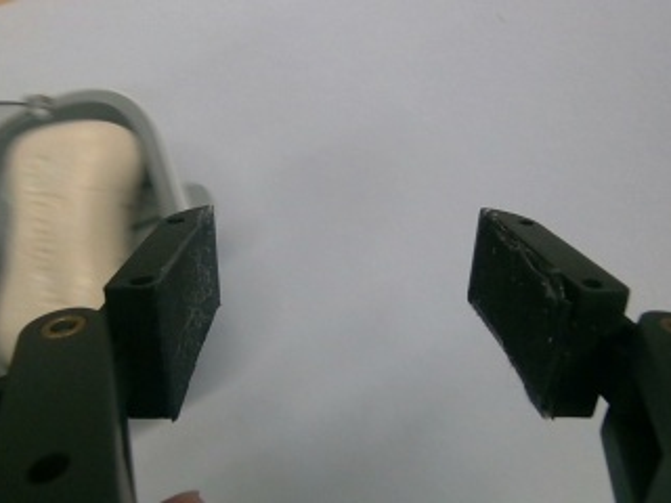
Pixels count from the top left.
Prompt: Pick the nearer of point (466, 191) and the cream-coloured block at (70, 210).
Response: It's the cream-coloured block at (70, 210).

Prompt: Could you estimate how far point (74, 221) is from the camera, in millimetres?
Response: Around 140mm.

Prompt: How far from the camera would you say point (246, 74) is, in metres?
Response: Roughly 0.243m from the viewpoint.

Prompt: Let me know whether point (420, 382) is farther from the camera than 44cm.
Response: No

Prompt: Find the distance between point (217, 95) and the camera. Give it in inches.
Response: Roughly 9.3in.

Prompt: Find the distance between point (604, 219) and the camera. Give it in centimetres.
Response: That's 24.0cm.

